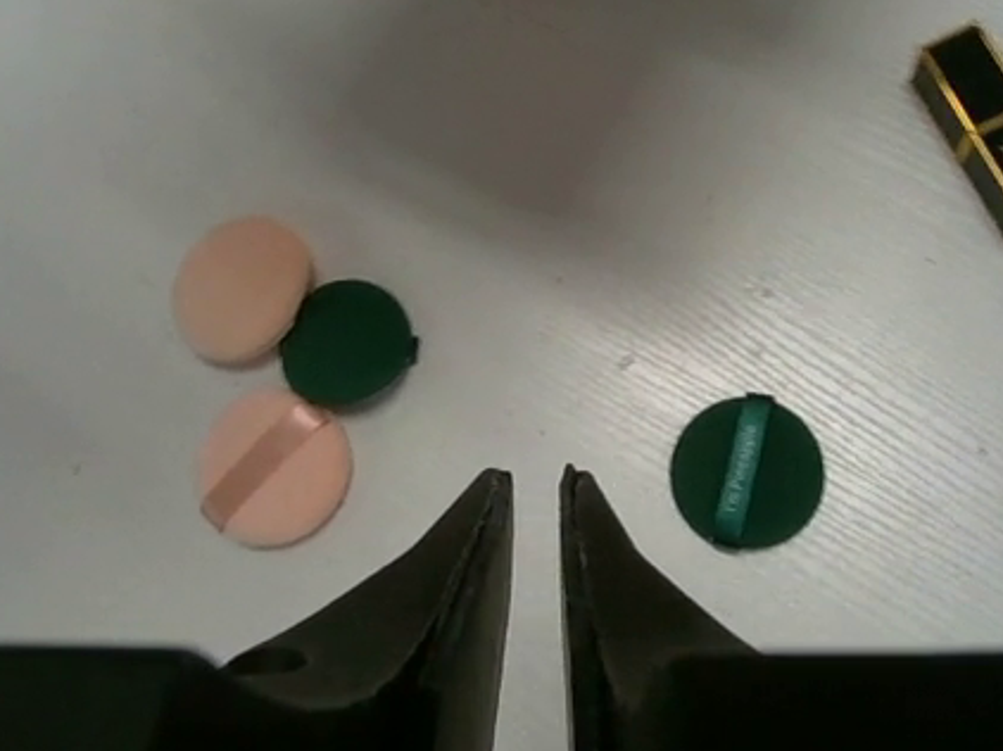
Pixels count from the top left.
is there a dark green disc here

Yes

